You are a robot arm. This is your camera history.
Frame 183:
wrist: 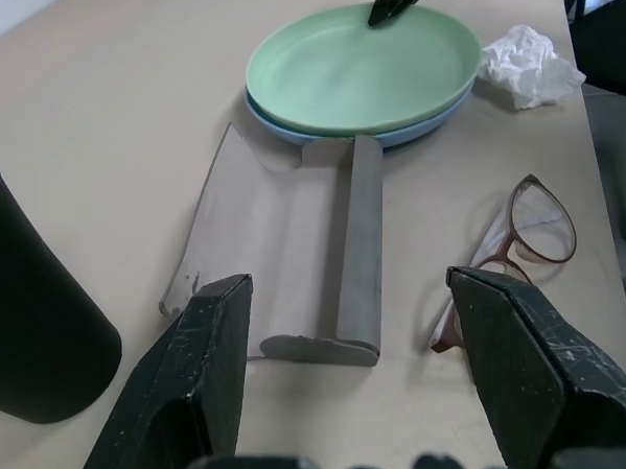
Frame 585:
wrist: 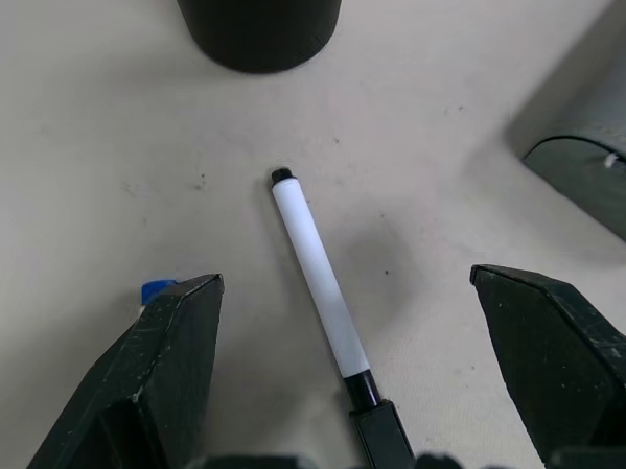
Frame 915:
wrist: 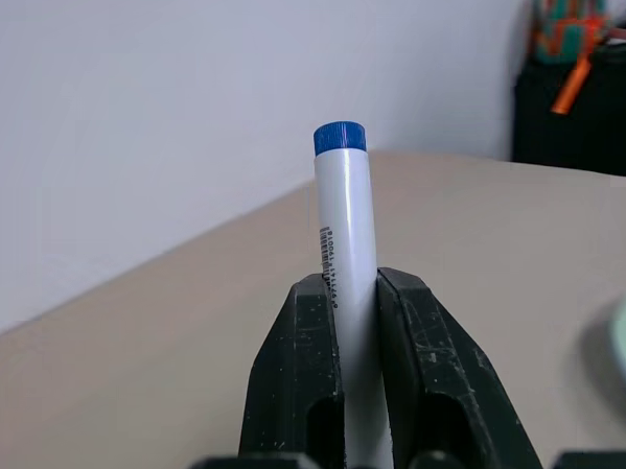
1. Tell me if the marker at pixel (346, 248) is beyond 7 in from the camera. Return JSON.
{"answer": false}
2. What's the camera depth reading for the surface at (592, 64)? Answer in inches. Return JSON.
{"answer_in": 39.4}
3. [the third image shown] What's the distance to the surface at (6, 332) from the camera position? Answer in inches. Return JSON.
{"answer_in": 16.7}
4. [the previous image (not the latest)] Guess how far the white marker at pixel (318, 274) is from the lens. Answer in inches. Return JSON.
{"answer_in": 5.0}
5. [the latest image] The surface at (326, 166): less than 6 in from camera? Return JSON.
{"answer": true}
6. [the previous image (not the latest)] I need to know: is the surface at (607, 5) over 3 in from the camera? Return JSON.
{"answer": true}
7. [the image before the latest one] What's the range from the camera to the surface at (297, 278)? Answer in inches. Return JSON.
{"answer_in": 5.2}
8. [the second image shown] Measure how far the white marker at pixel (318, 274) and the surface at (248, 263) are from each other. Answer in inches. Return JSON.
{"answer_in": 0.9}
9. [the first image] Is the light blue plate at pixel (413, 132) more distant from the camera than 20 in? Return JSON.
{"answer": false}
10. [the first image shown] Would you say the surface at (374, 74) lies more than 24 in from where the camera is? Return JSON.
{"answer": false}
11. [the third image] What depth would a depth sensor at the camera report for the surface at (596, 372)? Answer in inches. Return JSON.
{"answer_in": 10.7}
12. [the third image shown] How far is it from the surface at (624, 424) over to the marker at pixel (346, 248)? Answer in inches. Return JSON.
{"answer_in": 9.9}
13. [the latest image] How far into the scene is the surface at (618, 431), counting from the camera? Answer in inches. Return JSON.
{"answer_in": 9.2}
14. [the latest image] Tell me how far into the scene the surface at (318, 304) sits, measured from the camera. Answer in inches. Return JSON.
{"answer_in": 3.0}
